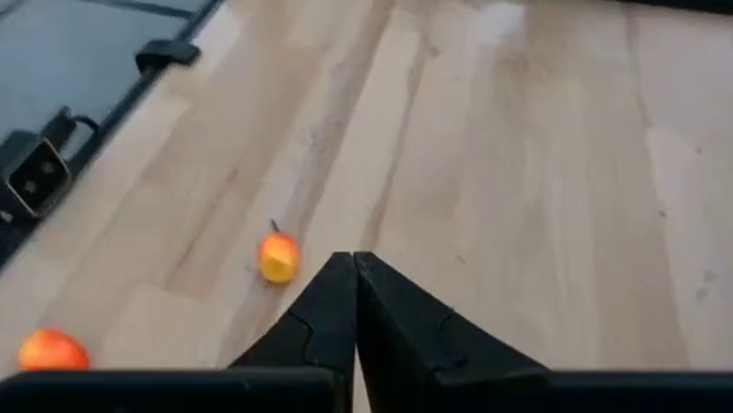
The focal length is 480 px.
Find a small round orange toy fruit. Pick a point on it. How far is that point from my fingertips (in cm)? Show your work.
Where the fingertips would meet: pixel (349, 270), depth: about 10.9 cm
Small round orange toy fruit: pixel (50, 350), depth: about 25.6 cm
Ahead = object depth - fingertip depth = 25.6 - 10.9 = 14.7 cm
Right of the fingertips: about -14.8 cm
Down from the fingertips: about 6.9 cm
Distance = sqrt(ahead^2 + right^2 + down^2) = sqrt(14.7^2 + (-14.8)^2 + 6.9^2) = 22.0 cm
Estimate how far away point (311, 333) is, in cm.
6.6
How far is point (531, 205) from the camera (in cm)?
34.2
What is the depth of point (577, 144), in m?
0.38
